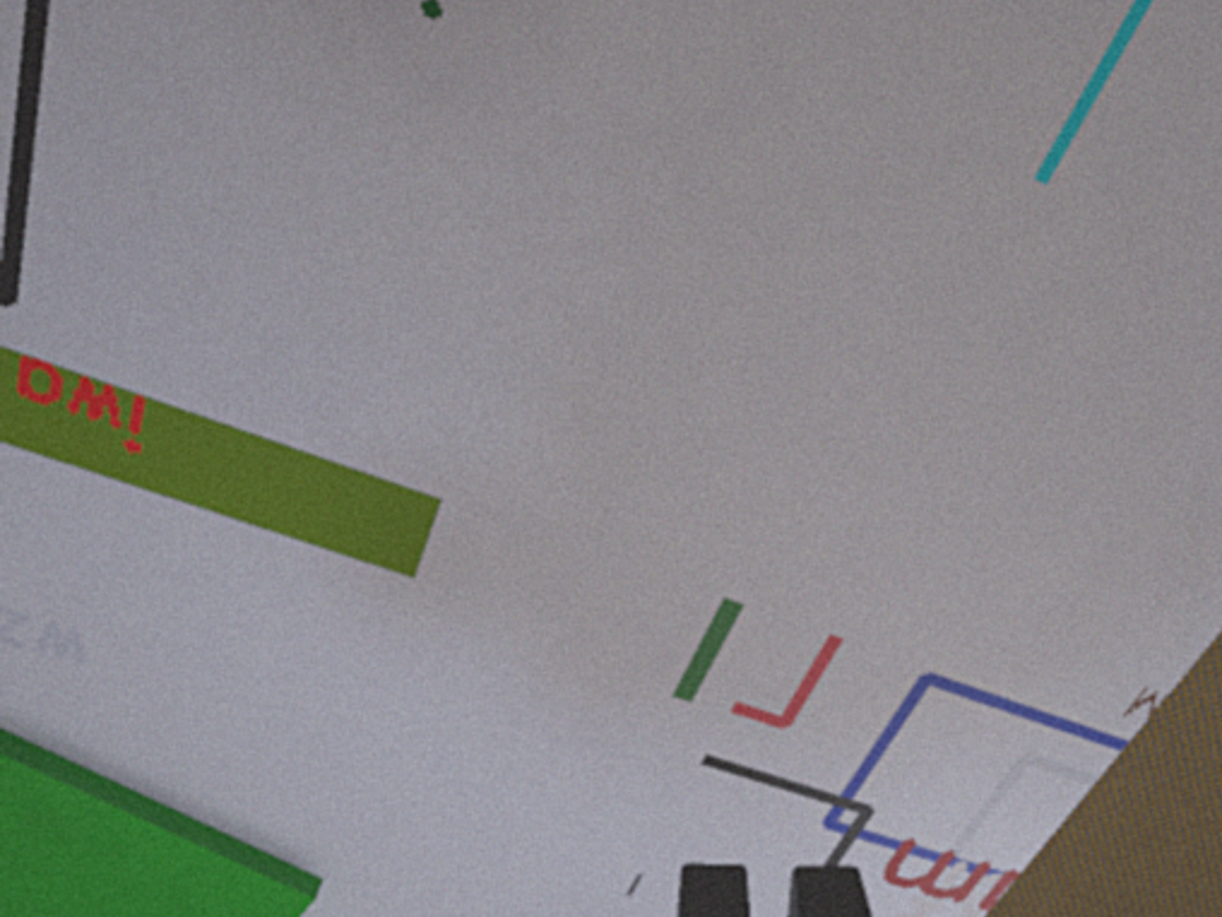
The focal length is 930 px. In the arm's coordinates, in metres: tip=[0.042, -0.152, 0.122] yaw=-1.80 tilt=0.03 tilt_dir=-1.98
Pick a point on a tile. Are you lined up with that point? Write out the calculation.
Tile: at (126, 913)
Spot straight below the gripper: (729, 599)
Offset right in the image ≈ -0.111 m
Offset up in the image ≈ -0.067 m
Image right, in the arm's axes = (cos(yaw), sin(yaw)) = (cos(-1.80), sin(-1.80)) = (-0.227, -0.974)
Image up, in the arm's axes = (-sin(yaw), cos(yaw)) = (0.974, -0.227)
Move = offset right × image right + offset up × image up = -0.111 × (-0.227, -0.974) + (-0.067) × (0.974, -0.227) = (-0.040, 0.123) m
New position = tip + move = (0.042, -0.152) + (-0.040, 0.123) = (0.002, -0.029) m
Distance to move = √((-0.040)² + 0.123²) = 0.129 m
Lined up (within 0.02 m)? 0.129 ≥ 0.02, so no
